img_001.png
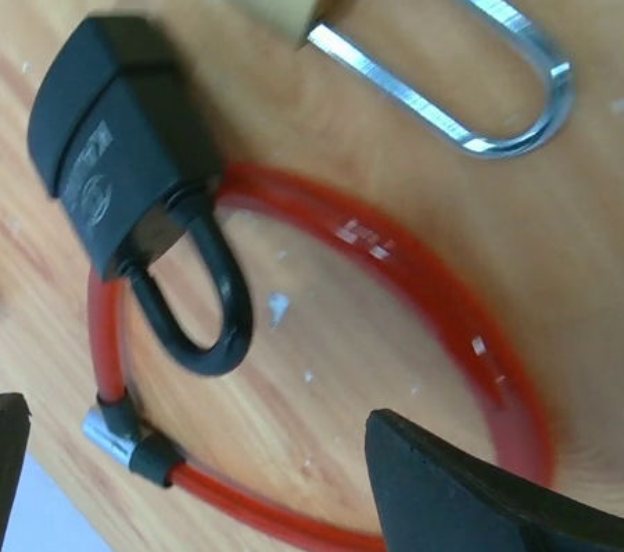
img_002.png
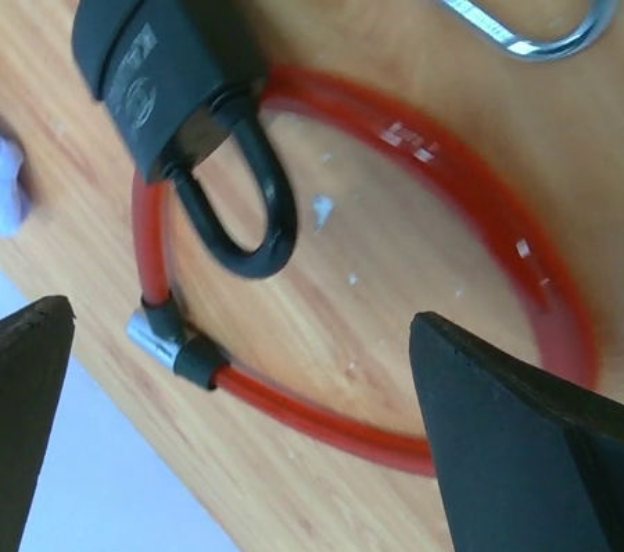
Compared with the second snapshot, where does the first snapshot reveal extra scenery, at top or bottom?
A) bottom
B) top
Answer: B
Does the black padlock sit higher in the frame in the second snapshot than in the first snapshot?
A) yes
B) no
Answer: A
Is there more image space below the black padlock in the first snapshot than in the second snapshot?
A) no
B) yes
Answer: A
